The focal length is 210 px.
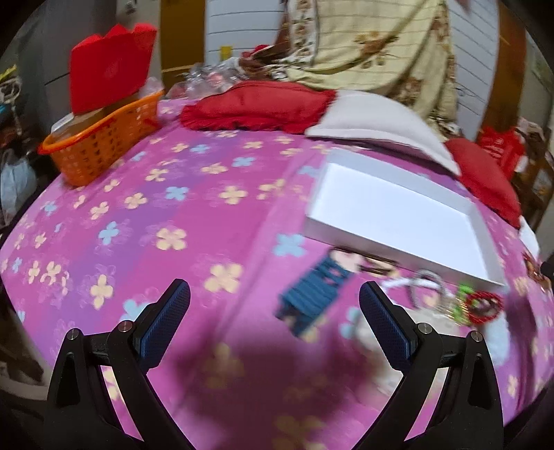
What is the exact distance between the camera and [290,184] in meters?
0.32

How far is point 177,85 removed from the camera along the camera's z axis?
2.482 ft

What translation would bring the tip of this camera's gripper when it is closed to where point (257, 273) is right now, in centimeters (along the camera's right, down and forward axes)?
(-1.7, 1.3, 8.2)

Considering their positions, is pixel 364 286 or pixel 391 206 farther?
pixel 391 206

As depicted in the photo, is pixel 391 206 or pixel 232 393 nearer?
pixel 232 393

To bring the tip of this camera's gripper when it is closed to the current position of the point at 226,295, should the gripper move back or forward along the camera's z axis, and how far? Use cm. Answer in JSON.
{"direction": "forward", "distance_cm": 6.3}

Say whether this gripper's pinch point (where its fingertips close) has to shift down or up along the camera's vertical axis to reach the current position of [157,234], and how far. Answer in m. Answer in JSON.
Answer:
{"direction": "up", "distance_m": 0.025}

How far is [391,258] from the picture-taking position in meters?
0.22

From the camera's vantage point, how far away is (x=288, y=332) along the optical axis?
17.3 cm

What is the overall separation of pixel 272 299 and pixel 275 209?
0.12 meters

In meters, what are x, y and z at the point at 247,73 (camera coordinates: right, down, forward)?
(-0.115, -0.662, 0.744)

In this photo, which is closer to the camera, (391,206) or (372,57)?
(391,206)

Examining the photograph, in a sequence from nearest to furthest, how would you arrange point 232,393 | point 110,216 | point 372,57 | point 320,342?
point 232,393 → point 320,342 → point 110,216 → point 372,57

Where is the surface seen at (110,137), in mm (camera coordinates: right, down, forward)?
(-329, -180, 310)

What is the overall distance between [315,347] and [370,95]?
62.7 cm

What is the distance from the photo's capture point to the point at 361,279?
215 mm

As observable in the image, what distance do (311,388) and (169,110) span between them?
0.75 meters

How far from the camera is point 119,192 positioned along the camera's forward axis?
0.964 feet

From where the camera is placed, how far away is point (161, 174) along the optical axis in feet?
1.09

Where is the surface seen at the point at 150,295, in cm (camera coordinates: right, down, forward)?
(-12.7, 7.0, 18.5)

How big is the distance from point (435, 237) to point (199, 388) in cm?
36.0

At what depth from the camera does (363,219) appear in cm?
27.8

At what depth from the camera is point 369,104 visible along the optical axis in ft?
1.45

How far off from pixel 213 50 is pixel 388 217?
1.27m

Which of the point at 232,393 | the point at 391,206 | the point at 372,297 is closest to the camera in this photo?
the point at 372,297

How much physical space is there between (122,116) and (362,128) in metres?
0.53

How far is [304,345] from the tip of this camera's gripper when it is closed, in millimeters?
82
